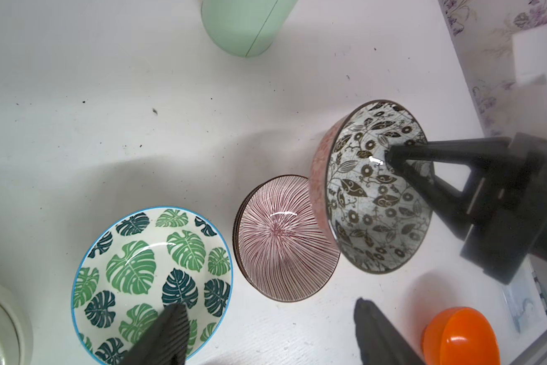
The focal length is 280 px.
axial distance tip to the leaf bowl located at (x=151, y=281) - 126 millimetres.
the leaf bowl L/R of the jaws - Left.
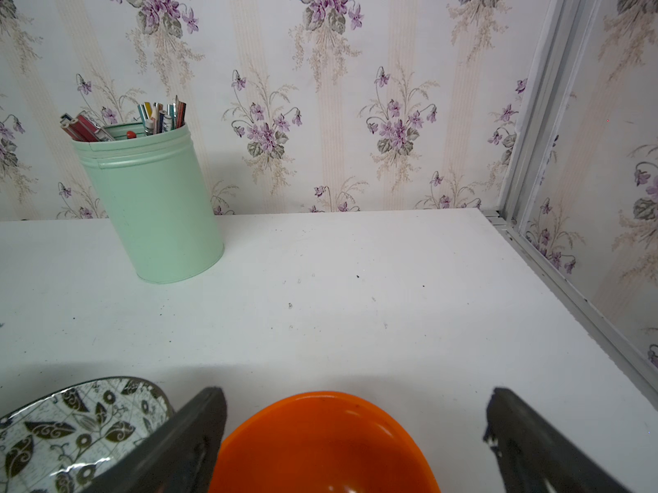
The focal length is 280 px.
axial distance tip to the orange bowl located at (x=321, y=443) - 31 millimetres.
the orange bowl located at (x=321, y=443) L/R of the jaws - Left.
